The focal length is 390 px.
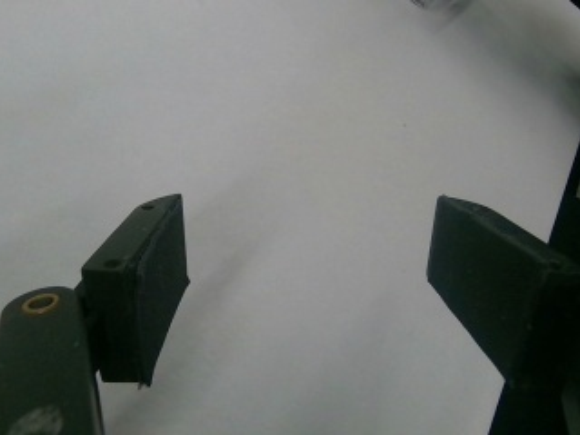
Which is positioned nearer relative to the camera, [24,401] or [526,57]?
[24,401]

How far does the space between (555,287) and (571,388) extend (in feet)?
0.06

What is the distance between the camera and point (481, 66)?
0.31 meters

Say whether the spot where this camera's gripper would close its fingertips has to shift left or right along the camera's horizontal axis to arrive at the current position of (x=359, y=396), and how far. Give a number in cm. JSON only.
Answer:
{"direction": "right", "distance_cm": 2.4}

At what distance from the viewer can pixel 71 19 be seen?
17.8 cm

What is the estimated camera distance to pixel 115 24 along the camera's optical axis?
0.613ft

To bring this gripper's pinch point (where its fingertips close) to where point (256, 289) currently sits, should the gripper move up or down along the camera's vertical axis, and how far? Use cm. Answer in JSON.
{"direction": "down", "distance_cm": 2.3}

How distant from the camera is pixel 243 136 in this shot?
0.19 m

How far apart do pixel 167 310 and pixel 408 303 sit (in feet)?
0.43

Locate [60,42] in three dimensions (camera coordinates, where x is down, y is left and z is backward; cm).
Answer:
(-7.9, 10.4, -17.0)

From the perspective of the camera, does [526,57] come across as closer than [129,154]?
No

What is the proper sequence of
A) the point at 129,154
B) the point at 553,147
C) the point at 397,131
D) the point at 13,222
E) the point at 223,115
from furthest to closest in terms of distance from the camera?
the point at 553,147
the point at 397,131
the point at 223,115
the point at 129,154
the point at 13,222

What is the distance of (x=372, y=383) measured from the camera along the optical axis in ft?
0.53

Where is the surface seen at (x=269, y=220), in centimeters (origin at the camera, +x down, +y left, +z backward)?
(0.1, 1.0, -17.5)

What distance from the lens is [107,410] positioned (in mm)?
121

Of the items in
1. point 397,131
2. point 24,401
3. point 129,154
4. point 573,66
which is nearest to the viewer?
point 24,401

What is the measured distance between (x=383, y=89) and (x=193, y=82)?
12.1 centimetres

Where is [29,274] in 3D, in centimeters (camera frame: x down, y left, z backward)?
(1.9, 8.9, -12.8)

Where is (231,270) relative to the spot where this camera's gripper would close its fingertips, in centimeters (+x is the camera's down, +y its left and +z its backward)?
(1.5, 2.8, -4.5)

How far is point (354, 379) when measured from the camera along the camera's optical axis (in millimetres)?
160

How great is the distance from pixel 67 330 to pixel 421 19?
32.6 centimetres

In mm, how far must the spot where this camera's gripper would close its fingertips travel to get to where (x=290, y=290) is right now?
58

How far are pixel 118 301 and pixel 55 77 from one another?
0.457ft

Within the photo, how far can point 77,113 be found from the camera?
159 mm

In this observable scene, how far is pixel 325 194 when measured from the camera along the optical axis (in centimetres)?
19.4

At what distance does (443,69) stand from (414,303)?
183 mm

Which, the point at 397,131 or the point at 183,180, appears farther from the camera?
the point at 397,131
